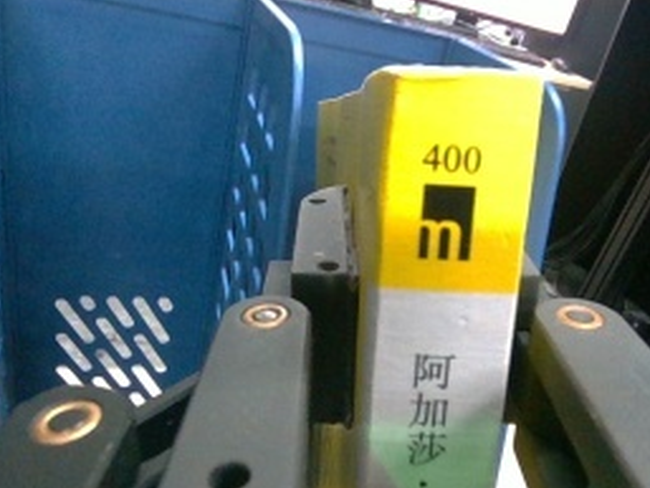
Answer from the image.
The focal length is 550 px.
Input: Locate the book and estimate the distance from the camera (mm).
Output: (446, 319), 74 millimetres
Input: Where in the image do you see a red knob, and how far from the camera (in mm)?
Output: This image doesn't seem to have a red knob in it.
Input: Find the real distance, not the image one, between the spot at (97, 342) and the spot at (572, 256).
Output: Approximately 1742 millimetres.
